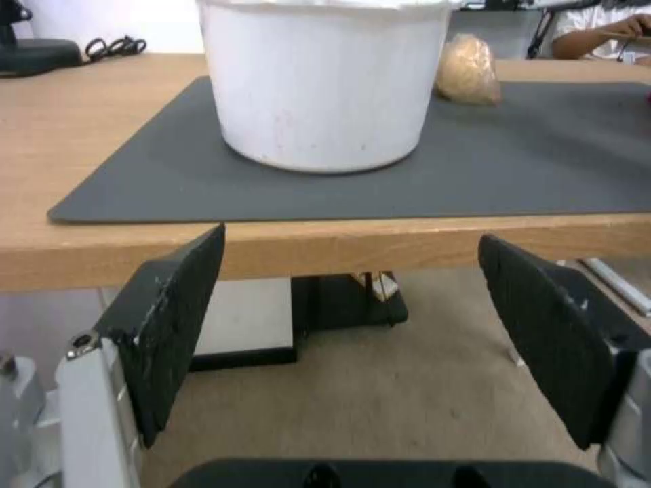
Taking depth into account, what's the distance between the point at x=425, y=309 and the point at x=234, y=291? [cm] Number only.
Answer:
79.8
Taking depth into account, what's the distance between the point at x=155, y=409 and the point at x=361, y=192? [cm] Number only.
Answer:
19.7
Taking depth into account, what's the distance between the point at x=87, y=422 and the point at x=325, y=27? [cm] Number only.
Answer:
20.5
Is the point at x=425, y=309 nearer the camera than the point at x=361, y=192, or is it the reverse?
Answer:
point at x=361, y=192
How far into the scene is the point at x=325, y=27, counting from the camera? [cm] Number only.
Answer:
21.3
